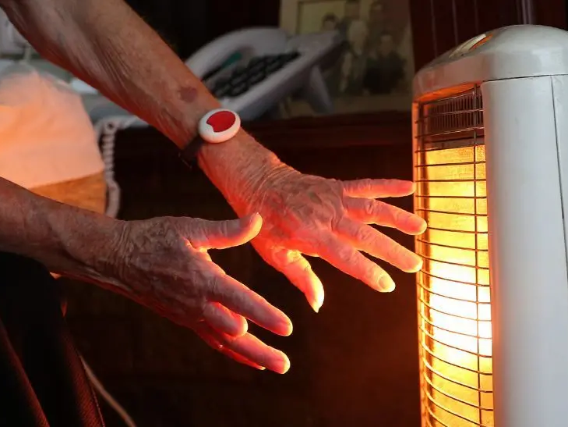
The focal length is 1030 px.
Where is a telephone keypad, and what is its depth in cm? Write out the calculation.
Pixel: (251, 74)
Endpoints: (213, 92), (297, 51)
Span in pixels = √((297 − 213)² + (92 − 51)²) = 93 px
Actual span ≈ 11.0 cm
Depth = focal length × actual span ÷ span in pixels = 1030 × 11.0 ÷ 93 = 121.8 cm
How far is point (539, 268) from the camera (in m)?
0.744
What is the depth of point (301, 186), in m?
0.889
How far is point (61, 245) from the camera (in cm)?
87.0
